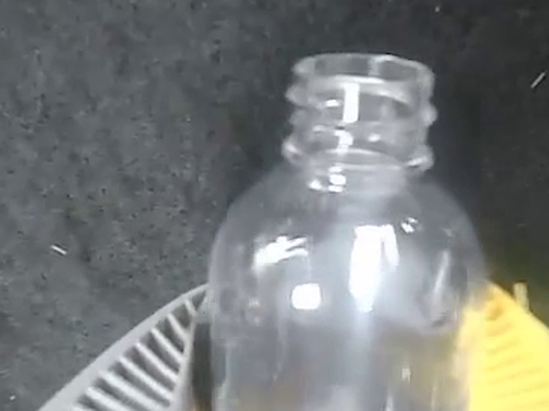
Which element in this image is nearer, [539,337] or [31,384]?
[539,337]

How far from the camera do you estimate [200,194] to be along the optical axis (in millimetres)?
133

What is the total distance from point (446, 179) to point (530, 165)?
0.048ft

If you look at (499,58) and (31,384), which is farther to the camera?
(31,384)

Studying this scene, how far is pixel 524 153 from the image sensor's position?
117 mm

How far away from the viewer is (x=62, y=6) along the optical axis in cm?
12.6

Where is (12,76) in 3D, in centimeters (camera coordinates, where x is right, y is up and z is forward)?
(-4.8, 2.4, 13.3)

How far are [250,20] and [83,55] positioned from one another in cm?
3.2

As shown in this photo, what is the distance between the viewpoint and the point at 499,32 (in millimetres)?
111

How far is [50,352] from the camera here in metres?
0.157

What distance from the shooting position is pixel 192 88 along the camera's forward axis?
0.414 ft

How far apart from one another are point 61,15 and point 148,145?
0.089 ft

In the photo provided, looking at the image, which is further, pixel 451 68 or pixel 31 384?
pixel 31 384

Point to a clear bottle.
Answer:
(344, 293)

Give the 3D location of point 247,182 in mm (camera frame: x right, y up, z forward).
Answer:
(-5, 4, 130)

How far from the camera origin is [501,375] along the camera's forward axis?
102mm

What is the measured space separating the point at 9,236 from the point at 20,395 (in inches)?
1.63

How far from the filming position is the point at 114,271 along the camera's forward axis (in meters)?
0.145
